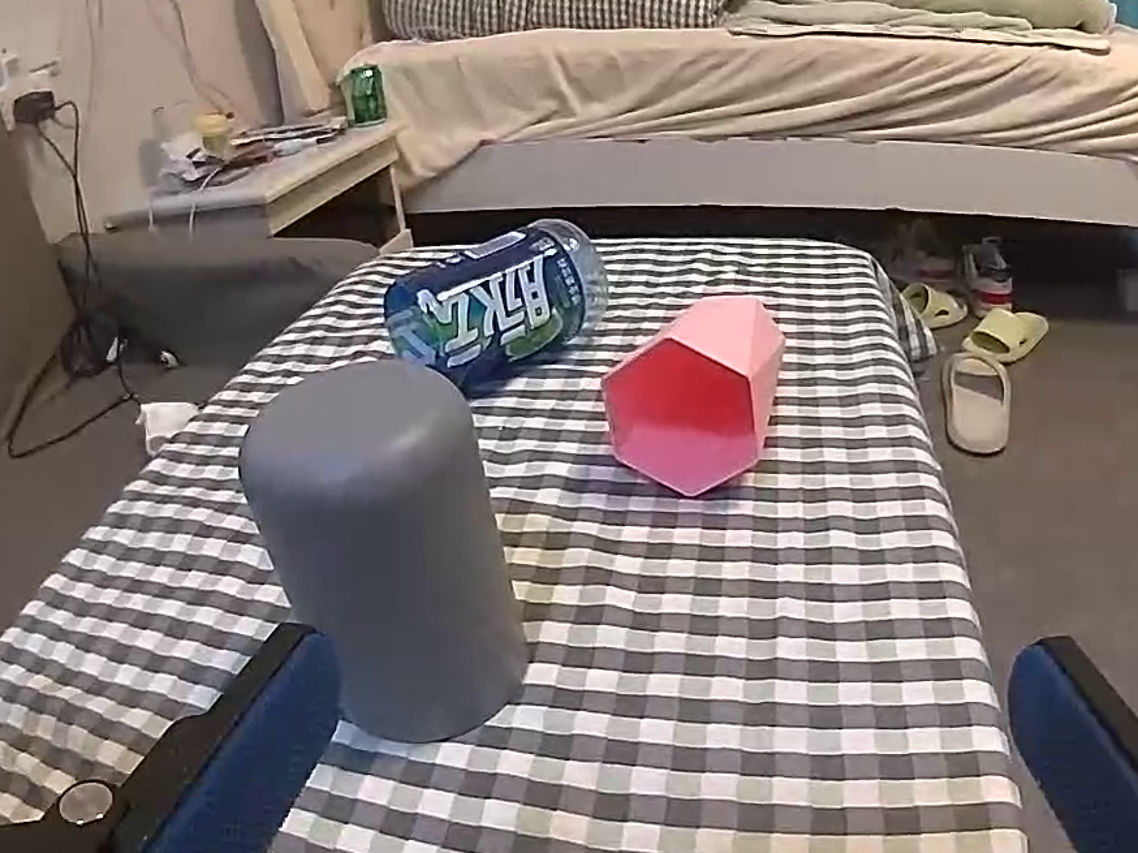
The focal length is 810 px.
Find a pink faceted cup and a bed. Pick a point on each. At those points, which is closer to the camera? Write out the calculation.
Pink faceted cup: pixel (697, 395), depth ≈ 31.1 cm
Bed: pixel (811, 102), depth ≈ 140.9 cm
Depths: 31.1 < 140.9
Closer to the camera: pink faceted cup
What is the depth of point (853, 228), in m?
1.807
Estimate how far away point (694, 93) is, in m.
1.443
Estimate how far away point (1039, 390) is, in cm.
136.4
